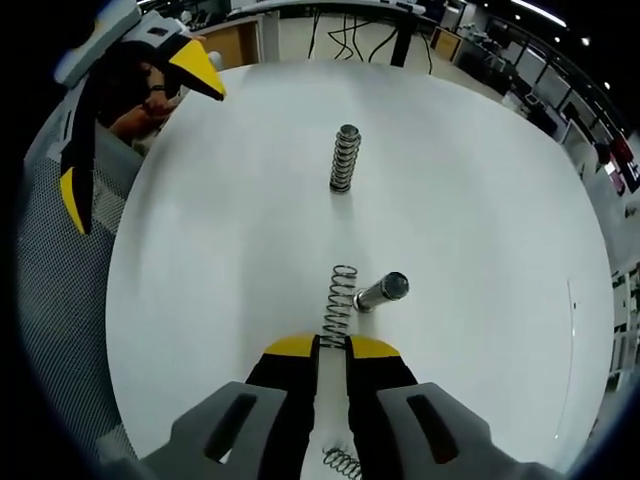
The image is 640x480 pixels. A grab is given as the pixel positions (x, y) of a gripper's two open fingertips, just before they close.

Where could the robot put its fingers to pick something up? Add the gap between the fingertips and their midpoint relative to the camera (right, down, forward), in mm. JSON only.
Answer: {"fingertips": [[341, 325], [404, 270]], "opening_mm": 47, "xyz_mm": [25, 28, 107]}

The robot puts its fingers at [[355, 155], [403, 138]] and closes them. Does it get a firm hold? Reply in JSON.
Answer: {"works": false, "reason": "finger_hits_object"}

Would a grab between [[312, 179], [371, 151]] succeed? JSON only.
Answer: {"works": true}

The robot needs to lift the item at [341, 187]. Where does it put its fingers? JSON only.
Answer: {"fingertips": [[317, 159], [370, 169]]}

